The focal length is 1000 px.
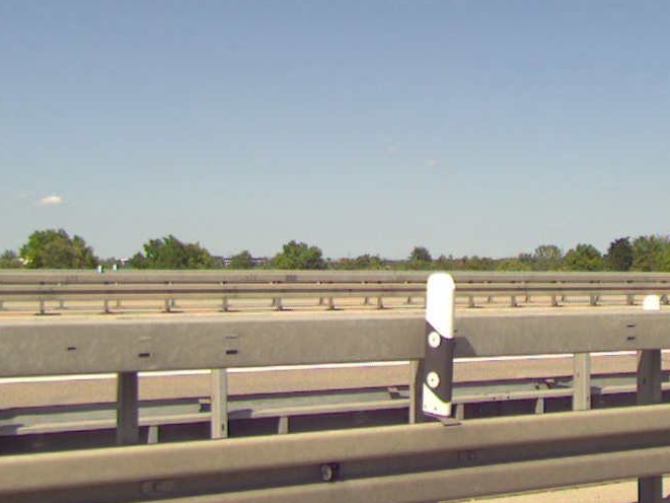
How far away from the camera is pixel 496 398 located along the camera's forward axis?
6936 millimetres

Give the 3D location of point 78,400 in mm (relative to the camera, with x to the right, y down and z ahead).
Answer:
(-1502, 838, 5970)

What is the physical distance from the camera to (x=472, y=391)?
6655 mm

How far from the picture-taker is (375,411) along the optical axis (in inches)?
258

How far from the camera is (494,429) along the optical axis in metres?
9.27

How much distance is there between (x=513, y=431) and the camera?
914 centimetres

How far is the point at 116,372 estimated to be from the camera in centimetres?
370

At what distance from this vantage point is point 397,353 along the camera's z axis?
164 inches

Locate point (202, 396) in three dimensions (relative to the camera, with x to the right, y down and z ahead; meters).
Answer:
(-0.74, 0.78, 5.70)

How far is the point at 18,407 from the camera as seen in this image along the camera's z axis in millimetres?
5834

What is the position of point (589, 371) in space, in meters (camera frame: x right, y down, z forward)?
(1.96, 0.89, 7.57)

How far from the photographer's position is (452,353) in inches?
167
